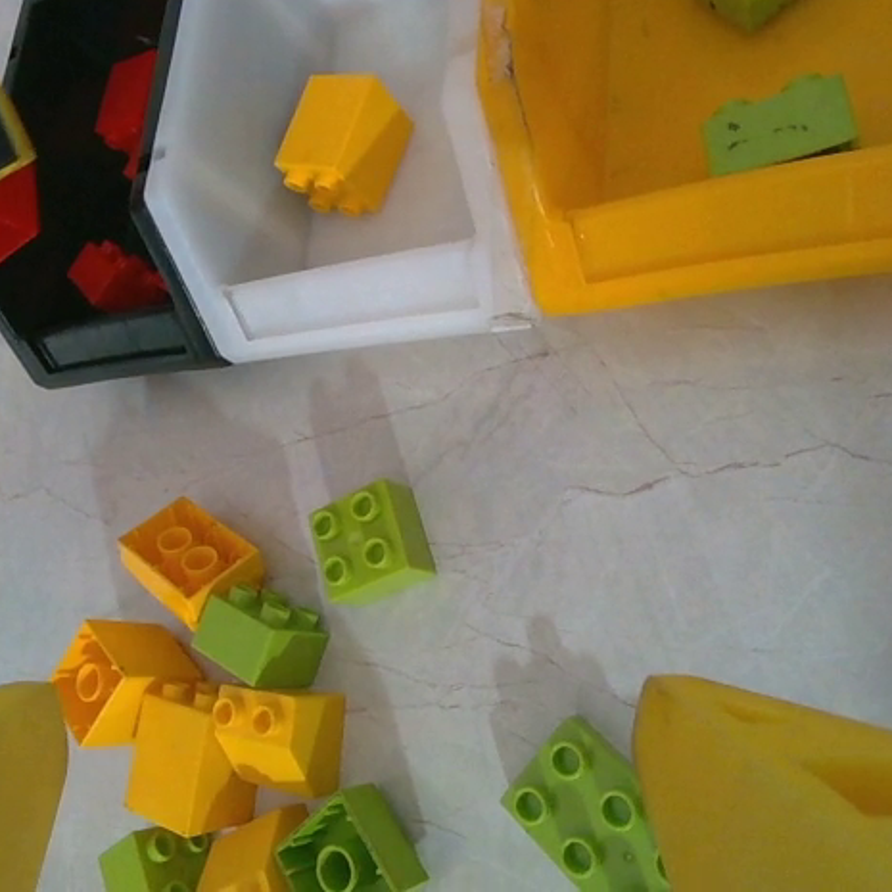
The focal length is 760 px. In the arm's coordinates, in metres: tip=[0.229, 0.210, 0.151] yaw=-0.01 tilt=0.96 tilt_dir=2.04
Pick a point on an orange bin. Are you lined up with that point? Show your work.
Orange bin: pixel (689, 231)
Where the gripper would land if lowered straight down: (634, 713)
Error right in the image ≈ 0.040 m
Error up in the image ≈ 0.110 m
Image right, in the arm's axes = (cos(yaw), sin(yaw)) = (cos(-0.01), sin(-0.01)) = (1.000, -0.010)
Image up, in the arm's axes = (-sin(yaw), cos(yaw)) = (0.010, 1.000)
Move = error right × image right + error up × image up = 0.040 × (1.000, -0.010) + 0.110 × (0.010, 1.000) = (0.041, 0.110) m
Target = tip + move = (0.229, 0.210) + (0.041, 0.110) = (0.270, 0.320) m
Length of the move = √(0.041² + 0.110²) = 0.117 m
Lined up (within 0.02 m)? 0.117 ≥ 0.02, so no
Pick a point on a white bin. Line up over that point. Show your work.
White bin: pixel (344, 298)
Where the gripper would land if lowered straight down: (634, 713)
Error right in the image ≈ -0.062 m
Error up in the image ≈ 0.126 m
Image right, in the arm's axes = (cos(yaw), sin(yaw)) = (cos(-0.01), sin(-0.01)) = (1.000, -0.010)
Image up, in the arm's axes = (-sin(yaw), cos(yaw)) = (0.010, 1.000)
Move = error right × image right + error up × image up = -0.062 × (1.000, -0.010) + 0.126 × (0.010, 1.000) = (-0.061, 0.127) m
Target = tip + move = (0.229, 0.210) + (-0.061, 0.127) = (0.168, 0.337) m
Length of the move = √((-0.061)² + 0.127²) = 0.141 m
Lined up before moving (within 0.02 m)? 0.141 ≥ 0.02, so no
